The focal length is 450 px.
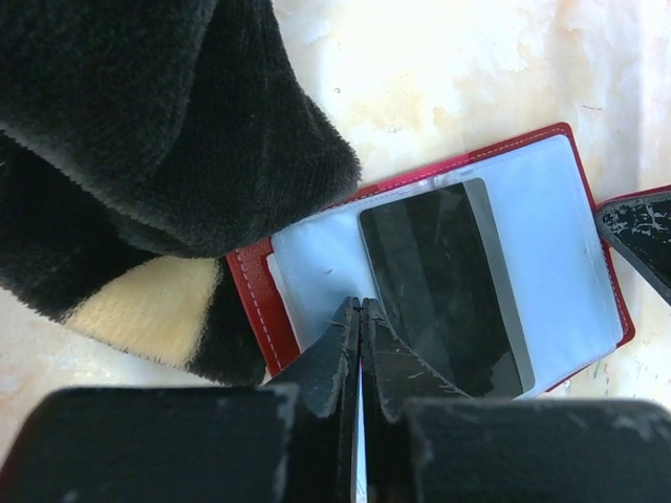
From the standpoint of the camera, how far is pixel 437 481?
0.029 meters

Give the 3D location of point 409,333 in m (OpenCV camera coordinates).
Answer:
(0.026, 0.029, 0.156)

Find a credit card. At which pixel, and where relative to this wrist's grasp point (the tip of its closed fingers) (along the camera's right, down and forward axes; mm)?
(444, 287), offset (31, -6, 12)

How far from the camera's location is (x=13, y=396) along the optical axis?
12.7cm

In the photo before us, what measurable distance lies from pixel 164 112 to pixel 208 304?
0.066 meters

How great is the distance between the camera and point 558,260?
0.181 metres

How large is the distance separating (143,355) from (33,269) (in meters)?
0.035

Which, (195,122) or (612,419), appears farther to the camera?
(195,122)

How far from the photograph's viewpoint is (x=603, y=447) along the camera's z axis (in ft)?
0.098

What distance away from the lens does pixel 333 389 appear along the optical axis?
7.8 centimetres

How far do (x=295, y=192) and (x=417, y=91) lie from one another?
79 mm

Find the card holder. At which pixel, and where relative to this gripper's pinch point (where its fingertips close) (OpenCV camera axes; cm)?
[552, 236], offset (8.0, -2.6, 3.2)

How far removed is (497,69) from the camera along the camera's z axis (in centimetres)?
18.8

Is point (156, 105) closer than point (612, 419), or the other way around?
point (612, 419)

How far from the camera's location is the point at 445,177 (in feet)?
0.545

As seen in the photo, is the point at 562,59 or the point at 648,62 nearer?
the point at 562,59

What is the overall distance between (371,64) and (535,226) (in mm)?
90

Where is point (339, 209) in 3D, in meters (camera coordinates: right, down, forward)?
(0.001, -0.014, 0.150)

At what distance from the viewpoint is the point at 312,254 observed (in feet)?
0.483
